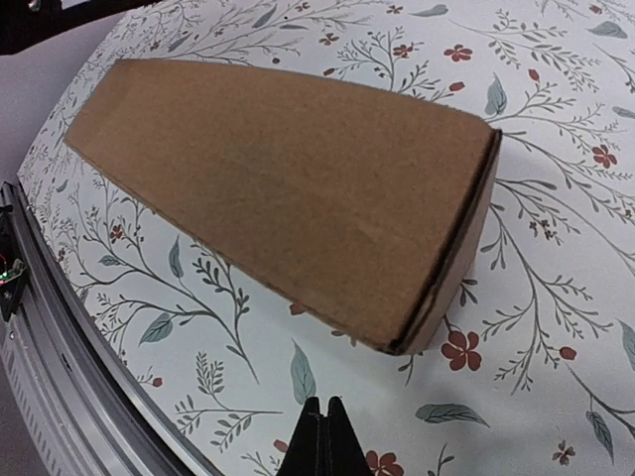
Question: Let me know the depth of pixel column 398, row 434.
Answer: 0.126 meters

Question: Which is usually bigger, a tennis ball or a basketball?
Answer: A basketball

Question: How far away does pixel column 163, row 346 sit from the point where this was shot?
Answer: 0.182 meters

Question: Does pixel column 252, row 29 or pixel column 76, row 360 sit farther from the camera?
Answer: Pixel column 252, row 29

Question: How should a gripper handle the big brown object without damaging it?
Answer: Grip it gently across its narrow side so that it doesn't get crushed or dented.

Question: How far into the scene is the box at pixel column 288, row 178, counting from the camera?
Answer: 0.070 meters

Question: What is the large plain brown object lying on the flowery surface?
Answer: A cardboard box

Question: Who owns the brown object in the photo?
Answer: Can't tell from the photo

